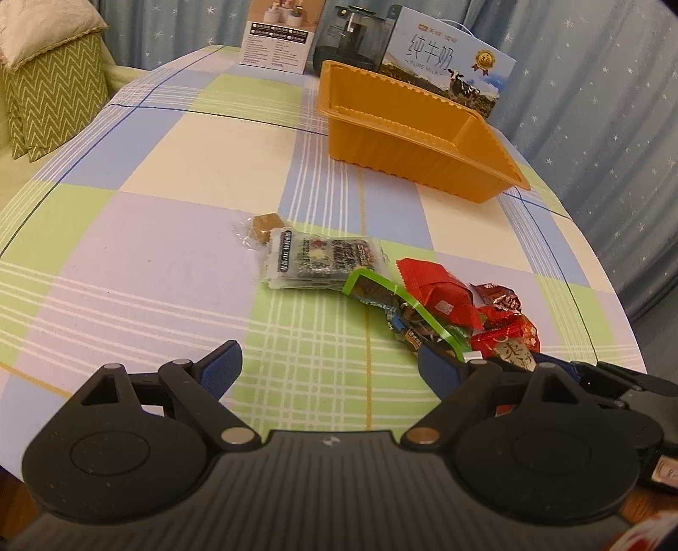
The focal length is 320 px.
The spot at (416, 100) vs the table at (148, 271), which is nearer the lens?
table at (148, 271)

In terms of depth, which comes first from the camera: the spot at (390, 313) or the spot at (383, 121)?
spot at (390, 313)

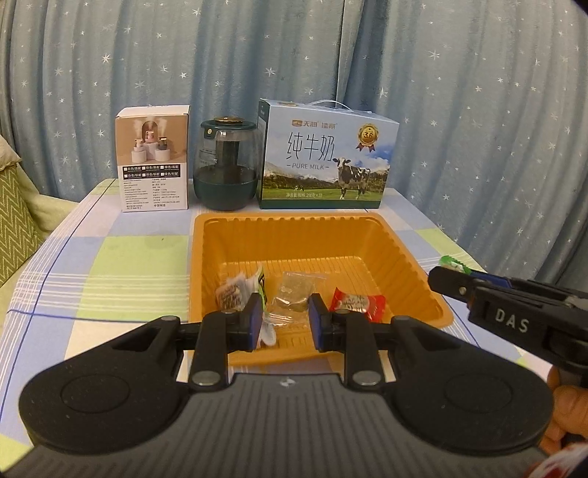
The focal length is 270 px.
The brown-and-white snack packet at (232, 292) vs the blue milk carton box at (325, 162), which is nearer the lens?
brown-and-white snack packet

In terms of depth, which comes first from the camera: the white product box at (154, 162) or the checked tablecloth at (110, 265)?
checked tablecloth

